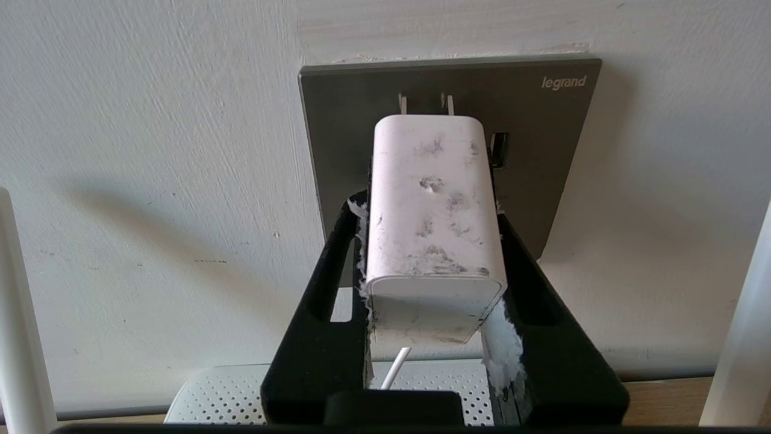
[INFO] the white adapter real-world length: 6.1 cm
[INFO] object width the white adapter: 2.9 cm
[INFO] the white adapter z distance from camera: 8.4 cm
